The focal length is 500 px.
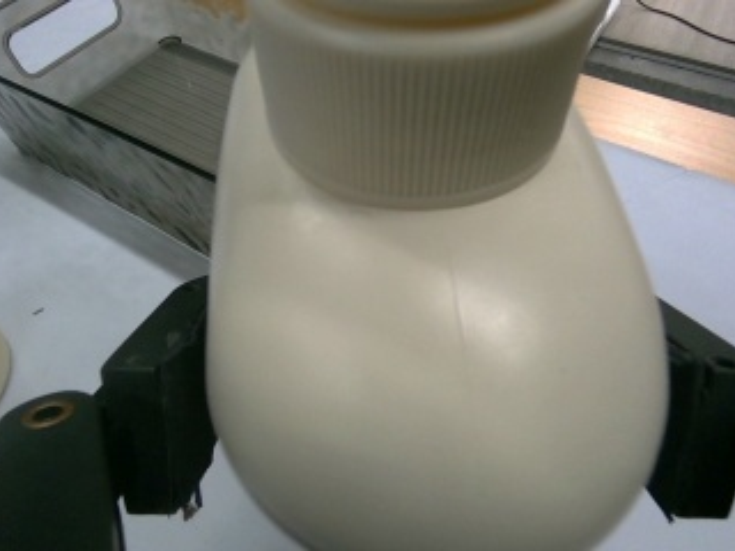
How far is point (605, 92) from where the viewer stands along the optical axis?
1.244 feet

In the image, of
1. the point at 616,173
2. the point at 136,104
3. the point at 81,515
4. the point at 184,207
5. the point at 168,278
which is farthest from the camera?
the point at 136,104

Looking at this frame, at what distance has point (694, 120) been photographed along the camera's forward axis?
0.36 meters

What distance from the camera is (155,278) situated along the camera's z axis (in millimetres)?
268

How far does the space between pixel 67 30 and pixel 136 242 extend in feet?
0.84

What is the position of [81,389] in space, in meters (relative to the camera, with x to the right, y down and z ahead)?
(-0.136, 0.054, 0.234)

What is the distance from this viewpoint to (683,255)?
26.9 cm

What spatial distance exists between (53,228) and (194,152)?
3.72 inches

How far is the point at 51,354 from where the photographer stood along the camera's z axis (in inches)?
9.60

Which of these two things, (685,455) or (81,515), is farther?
(685,455)

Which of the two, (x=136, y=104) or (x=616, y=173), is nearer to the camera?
(x=616, y=173)

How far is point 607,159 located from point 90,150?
11.67 inches

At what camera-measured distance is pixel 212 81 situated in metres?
0.36

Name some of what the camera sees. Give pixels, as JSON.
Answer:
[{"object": "cream bottle", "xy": [437, 265]}]

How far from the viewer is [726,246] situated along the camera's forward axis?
0.892ft

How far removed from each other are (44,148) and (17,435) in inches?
11.44

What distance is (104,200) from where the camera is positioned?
0.988ft

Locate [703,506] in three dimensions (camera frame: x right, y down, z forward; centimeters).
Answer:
(4.8, 3.3, 7.2)
